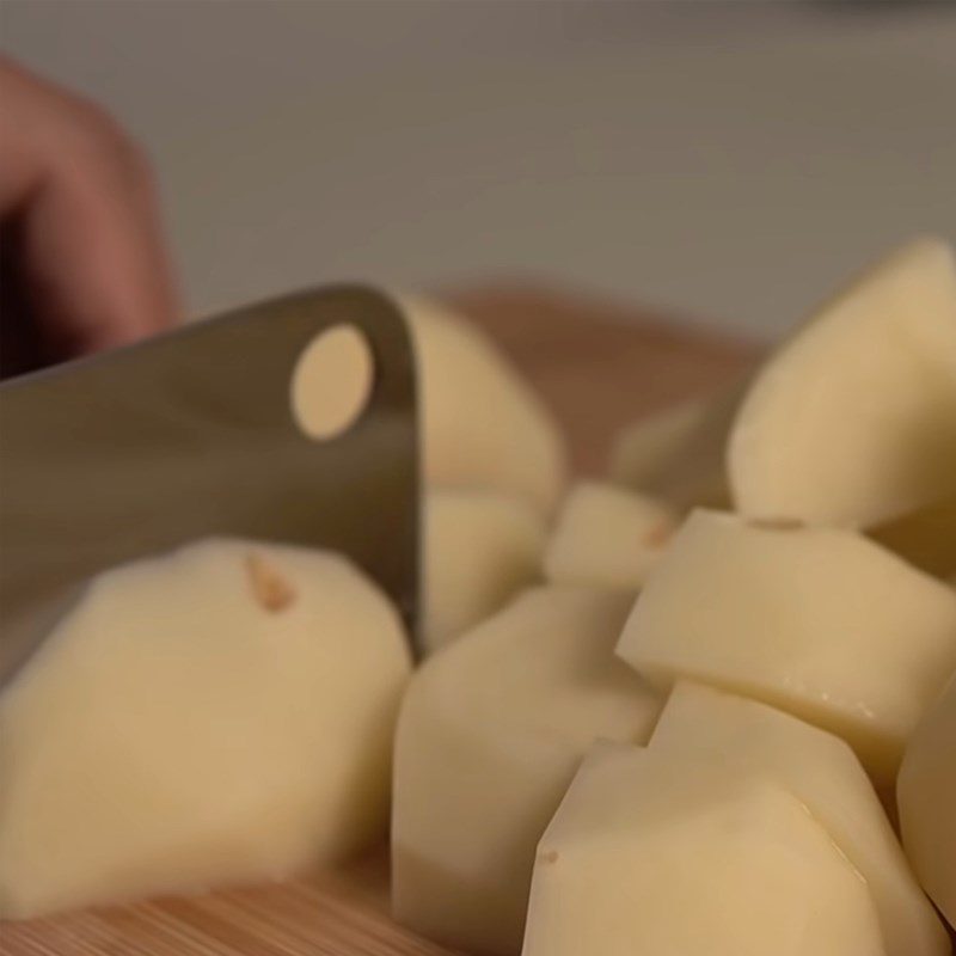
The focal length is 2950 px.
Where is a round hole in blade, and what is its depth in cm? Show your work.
Position in the image: (332, 382)
Edge pixels: (314, 439), (350, 325)
Size in the image = √((350 − 314)² + (439 − 325)²) = 120 px
True size ≈ 1.5 cm
Depth = focal length × true size / size in the image = 2950 × 1.5 / 120 = 36.9 cm
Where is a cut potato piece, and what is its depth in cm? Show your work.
Position in the image: (480, 411)
Edge pixels: (404, 296), (545, 512)
Size in the image = √((545 − 404)² + (512 − 296)²) = 258 px
True size ≈ 3.9 cm
Depth = focal length × true size / size in the image = 2950 × 3.9 / 258 = 44.6 cm
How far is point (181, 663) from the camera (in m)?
0.345
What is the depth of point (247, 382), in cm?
36.4
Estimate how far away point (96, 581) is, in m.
0.352
